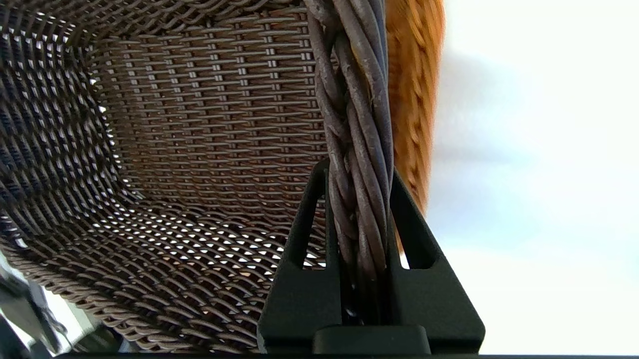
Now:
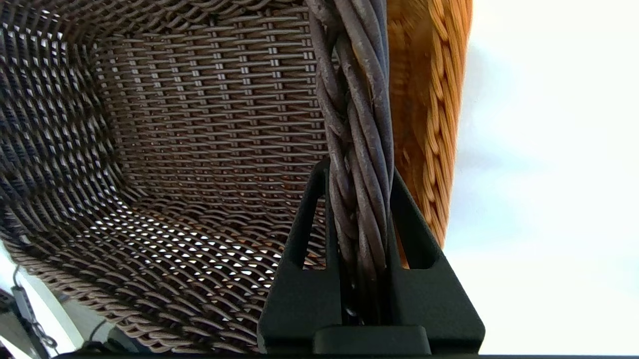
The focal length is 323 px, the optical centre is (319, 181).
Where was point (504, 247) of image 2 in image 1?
[486, 237]
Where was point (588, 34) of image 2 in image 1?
[556, 46]
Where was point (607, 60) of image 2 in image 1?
[572, 69]
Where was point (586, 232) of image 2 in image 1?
[557, 224]
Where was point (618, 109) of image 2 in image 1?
[582, 113]
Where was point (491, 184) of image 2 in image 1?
[474, 179]
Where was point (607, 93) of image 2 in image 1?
[573, 98]
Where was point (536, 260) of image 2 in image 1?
[514, 249]
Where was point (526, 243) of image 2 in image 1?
[505, 233]
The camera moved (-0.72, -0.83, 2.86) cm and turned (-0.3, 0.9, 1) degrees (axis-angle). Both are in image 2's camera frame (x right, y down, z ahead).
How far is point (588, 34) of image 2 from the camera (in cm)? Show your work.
In image 1: (556, 46)
Lens distortion: small
Corrected for the turn = (556, 46) rotated by (0.3, -0.9, -1) degrees = (546, 42)
Parallax in x = 546 - 588 = -42 px
Pixels from centre = 546 - 319 = 227 px
Depth = (focal length * move right - pixels from centre * move ahead) / parallax = (323 * (-0.72) - 227 * 2.86) / (-42) = (-232.56 - 649.22) / (-42) = -881.78 / (-42) = 21.0 cm
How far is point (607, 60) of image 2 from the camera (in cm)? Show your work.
In image 1: (572, 69)
Lens distortion: small
Corrected for the turn = (572, 69) rotated by (0.3, -0.9, -1) degrees = (562, 64)
Parallax in x = 562 - 607 = -45 px
Pixels from centre = 562 - 319 = 243 px
Depth = (focal length * move right - pixels from centre * move ahead) / parallax = (323 * (-0.72) - 243 * 2.86) / (-45) = (-232.56 - 694.98) / (-45) = -927.54 / (-45) = 20.6 cm
